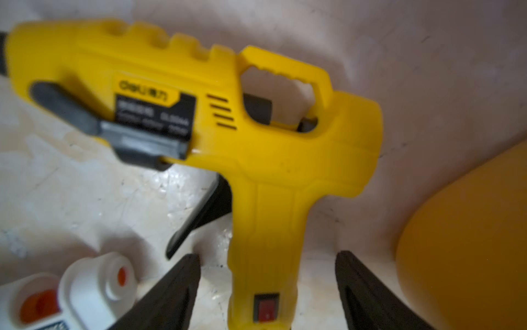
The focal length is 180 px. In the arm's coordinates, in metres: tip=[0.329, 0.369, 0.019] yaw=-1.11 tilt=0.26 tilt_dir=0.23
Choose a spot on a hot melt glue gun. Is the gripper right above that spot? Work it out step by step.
Hot melt glue gun: pixel (271, 136)
Going straight down, the gripper lands at: (265, 268)
Gap right in the picture ≈ 0.000 m
Gap up in the picture ≈ 0.065 m
Picture right, in the arm's axes = (cos(yaw), sin(yaw)) = (cos(-1.11), sin(-1.11)) = (0.445, -0.896)
Picture up, in the arm's axes = (-sin(yaw), cos(yaw)) = (0.896, 0.445)
Move = gap right × picture right + gap up × picture up = 0.000 × (0.445, -0.896) + 0.065 × (0.896, 0.445) = (0.058, 0.029) m
Goal = tip + move = (0.329, 0.369) + (0.058, 0.029) = (0.387, 0.398) m
Distance to move = √(0.058² + 0.029²) = 0.065 m
Lined up (within 0.02 m)? 0.065 ≥ 0.02, so no
